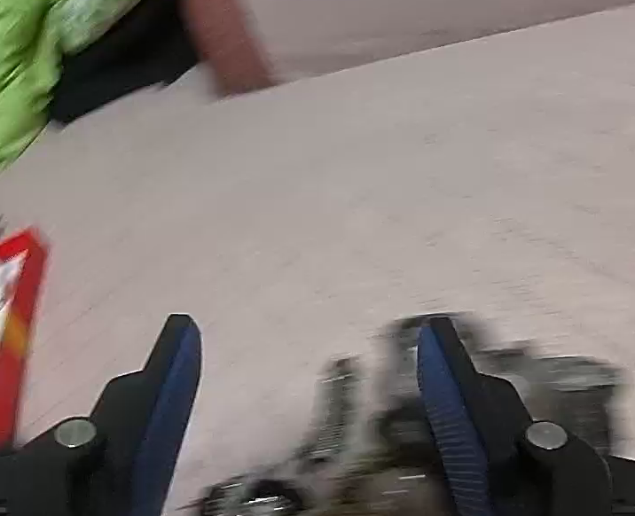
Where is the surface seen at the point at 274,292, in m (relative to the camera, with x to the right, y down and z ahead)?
(-0.027, 0.021, 0.339)

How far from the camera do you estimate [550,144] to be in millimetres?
340

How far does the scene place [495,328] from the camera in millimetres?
264

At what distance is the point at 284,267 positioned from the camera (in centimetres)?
35.3

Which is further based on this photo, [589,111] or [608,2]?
[608,2]

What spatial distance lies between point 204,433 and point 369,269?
13.5cm

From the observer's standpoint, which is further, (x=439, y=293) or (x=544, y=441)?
(x=439, y=293)

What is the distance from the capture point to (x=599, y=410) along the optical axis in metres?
0.18

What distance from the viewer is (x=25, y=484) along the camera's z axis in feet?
0.22

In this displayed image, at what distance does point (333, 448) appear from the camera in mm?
249

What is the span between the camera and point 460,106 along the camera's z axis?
0.41 m

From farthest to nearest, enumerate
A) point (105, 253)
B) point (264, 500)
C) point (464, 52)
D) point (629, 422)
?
1. point (464, 52)
2. point (105, 253)
3. point (264, 500)
4. point (629, 422)

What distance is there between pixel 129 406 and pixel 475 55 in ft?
1.56

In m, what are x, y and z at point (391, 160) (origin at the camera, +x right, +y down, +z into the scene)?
(0.055, -0.071, 0.394)

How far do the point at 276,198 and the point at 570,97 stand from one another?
240 millimetres

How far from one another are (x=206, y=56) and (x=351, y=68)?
19.0 centimetres

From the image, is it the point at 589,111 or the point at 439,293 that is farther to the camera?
the point at 589,111

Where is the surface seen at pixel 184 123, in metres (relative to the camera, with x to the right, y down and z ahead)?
(-0.153, -0.151, 0.595)

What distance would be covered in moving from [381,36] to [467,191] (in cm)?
28.0

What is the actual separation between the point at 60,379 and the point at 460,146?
1.079 feet

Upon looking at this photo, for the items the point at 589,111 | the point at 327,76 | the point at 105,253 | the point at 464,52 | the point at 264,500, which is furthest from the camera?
the point at 327,76

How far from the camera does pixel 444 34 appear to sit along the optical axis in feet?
1.72

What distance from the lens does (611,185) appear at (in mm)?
293
